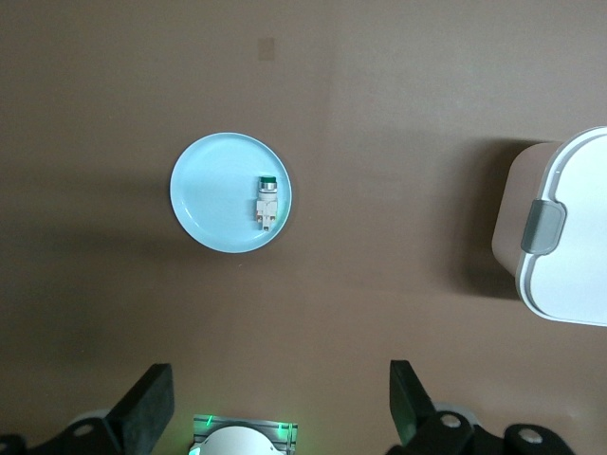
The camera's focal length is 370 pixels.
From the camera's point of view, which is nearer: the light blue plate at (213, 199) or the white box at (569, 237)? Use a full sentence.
For the light blue plate at (213, 199) versus the white box at (569, 237), closer to the camera is the white box.
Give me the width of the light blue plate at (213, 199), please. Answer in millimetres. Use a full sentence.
In reality, the light blue plate at (213, 199) is 189 millimetres wide.
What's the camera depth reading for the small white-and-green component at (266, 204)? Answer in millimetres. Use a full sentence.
In this image, the depth of the small white-and-green component at (266, 204) is roughly 544 millimetres.
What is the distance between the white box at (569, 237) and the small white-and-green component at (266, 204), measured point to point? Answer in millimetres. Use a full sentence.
The distance from the white box at (569, 237) to the small white-and-green component at (266, 204) is 391 millimetres.
